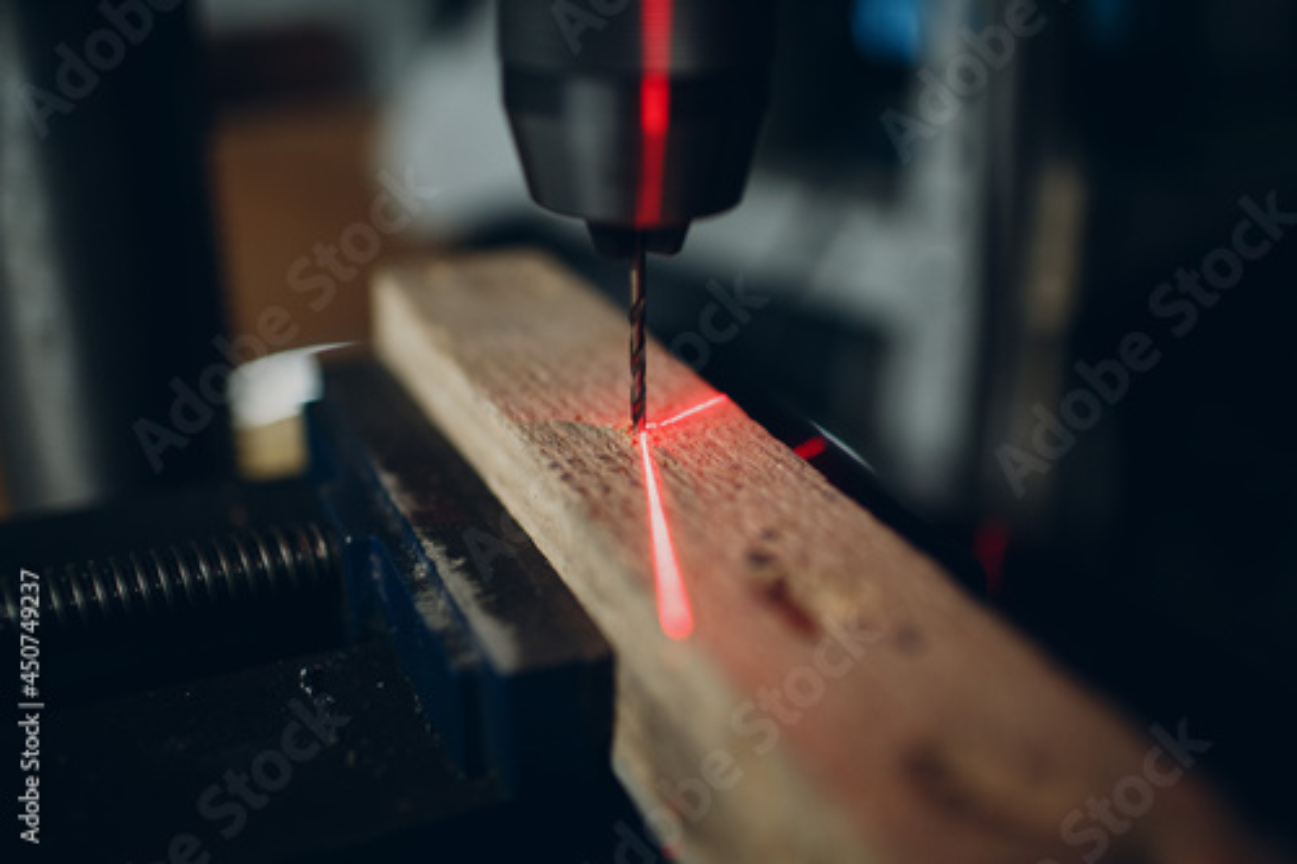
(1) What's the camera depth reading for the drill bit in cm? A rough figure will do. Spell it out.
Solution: Thirty-three centimetres
